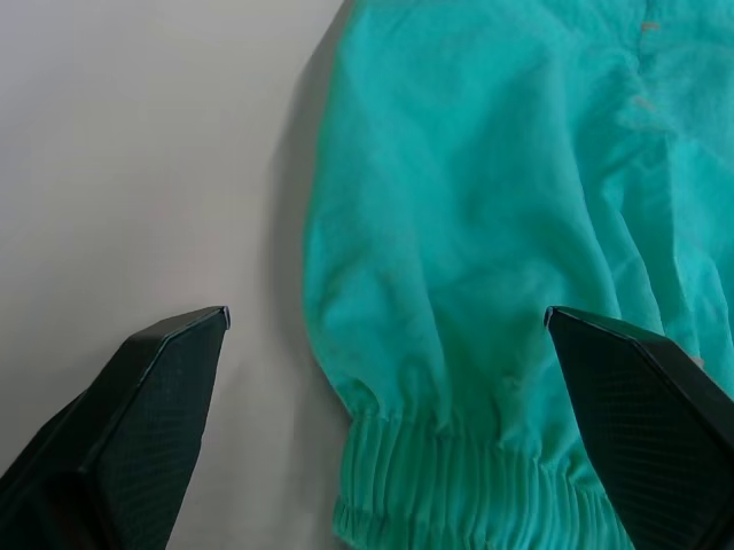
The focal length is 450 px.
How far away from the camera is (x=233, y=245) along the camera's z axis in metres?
0.12

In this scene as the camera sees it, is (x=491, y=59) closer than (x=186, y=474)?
No

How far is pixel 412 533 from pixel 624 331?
0.189ft

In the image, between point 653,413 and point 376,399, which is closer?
point 653,413

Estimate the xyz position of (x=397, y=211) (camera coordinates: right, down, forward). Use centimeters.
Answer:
(0.9, -1.5, 11.7)

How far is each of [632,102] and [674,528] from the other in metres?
0.15

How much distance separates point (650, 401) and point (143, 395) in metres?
0.08

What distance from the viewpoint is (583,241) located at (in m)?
0.12

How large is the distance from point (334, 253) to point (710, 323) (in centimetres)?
12.1

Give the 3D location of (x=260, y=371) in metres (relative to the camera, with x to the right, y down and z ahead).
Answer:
(-0.025, 0.025, 0.107)

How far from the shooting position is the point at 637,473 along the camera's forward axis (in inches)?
2.76

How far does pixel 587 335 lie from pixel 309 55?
0.411 feet

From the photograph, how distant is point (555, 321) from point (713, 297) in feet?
0.28

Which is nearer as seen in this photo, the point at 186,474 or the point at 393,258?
the point at 186,474

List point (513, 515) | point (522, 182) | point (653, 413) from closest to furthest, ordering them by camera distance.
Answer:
point (653, 413), point (513, 515), point (522, 182)

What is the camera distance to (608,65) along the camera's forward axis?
17.5cm

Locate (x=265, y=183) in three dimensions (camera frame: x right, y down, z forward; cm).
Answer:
(-2.8, -2.4, 12.7)

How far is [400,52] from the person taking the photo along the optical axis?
145 millimetres

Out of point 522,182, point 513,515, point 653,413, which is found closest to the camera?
point 653,413

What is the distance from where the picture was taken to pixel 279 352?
0.11 m

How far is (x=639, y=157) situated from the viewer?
15.3cm

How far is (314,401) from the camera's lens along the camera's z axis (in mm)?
106

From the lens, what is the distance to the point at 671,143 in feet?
0.51
